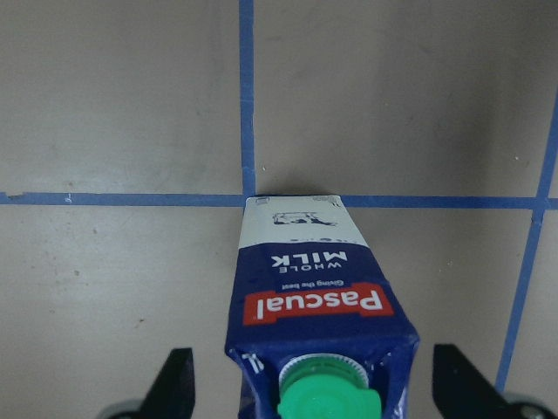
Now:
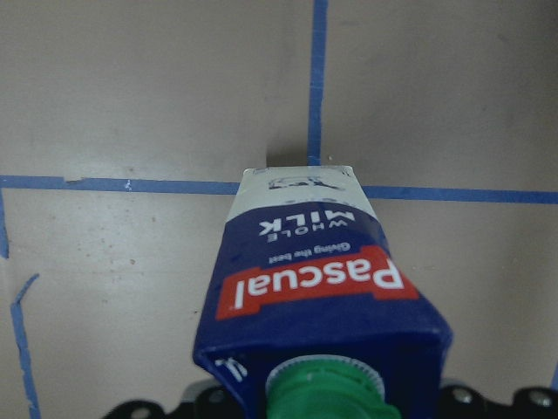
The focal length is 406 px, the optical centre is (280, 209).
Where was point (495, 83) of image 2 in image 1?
[420, 94]
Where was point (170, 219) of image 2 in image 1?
[111, 231]
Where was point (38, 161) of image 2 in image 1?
out of view
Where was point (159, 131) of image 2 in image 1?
[95, 145]
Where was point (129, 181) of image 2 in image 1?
[69, 194]
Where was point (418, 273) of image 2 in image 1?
hidden
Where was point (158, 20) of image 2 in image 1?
[88, 38]
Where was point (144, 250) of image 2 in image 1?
[87, 261]
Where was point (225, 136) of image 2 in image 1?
[160, 149]
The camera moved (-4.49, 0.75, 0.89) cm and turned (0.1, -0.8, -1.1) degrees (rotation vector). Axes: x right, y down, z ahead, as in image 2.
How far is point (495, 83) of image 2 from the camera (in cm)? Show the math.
Same point in image 1: (420, 94)
Lens distortion: small
Without the rotation = (420, 94) rotated by (-0.1, 0.8, 1.1) degrees = (428, 97)
Disparity in x = 428 − 495 = -67 px
Pixels from centre = 428 − 280 = 148 px
Depth = (focal length × move right − pixels from centre × move ahead) / disparity = (406 × (-4.49) − 148 × 0.89) / (-67) = (-1822.94 − 131.72) / (-67) = -1954.66 / (-67) = 29.2 cm
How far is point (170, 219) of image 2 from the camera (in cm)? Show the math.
Same point in image 1: (111, 231)
Lens distortion: small
Without the rotation = (111, 231) rotated by (-0.1, 0.8, 1.1) degrees = (117, 228)
Disparity in x = 117 − 170 = -53 px
Pixels from centre = 117 − 280 = -163 px
Depth = (focal length × move right − pixels from centre × move ahead) / disparity = (406 × (-4.49) − (-163) × 0.89) / (-53) = (-1822.94 − (-145.07)) / (-53) = -1677.87 / (-53) = 31.7 cm
